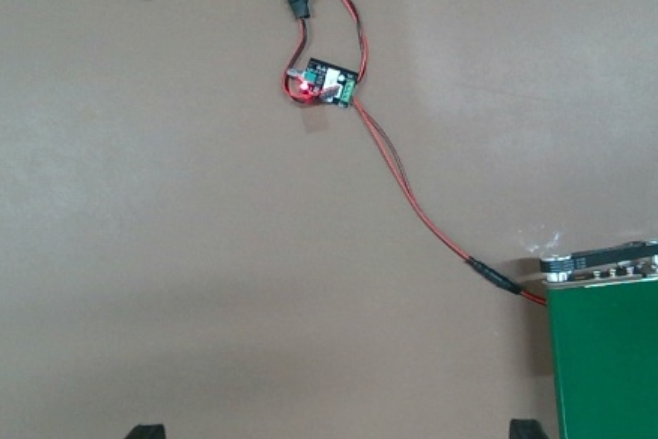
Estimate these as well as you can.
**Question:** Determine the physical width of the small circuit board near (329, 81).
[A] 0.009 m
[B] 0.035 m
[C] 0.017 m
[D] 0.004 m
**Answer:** [B]

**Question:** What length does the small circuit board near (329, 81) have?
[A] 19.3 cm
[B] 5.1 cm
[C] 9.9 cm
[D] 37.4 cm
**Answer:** [B]

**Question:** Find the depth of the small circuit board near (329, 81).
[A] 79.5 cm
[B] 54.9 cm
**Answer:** [B]

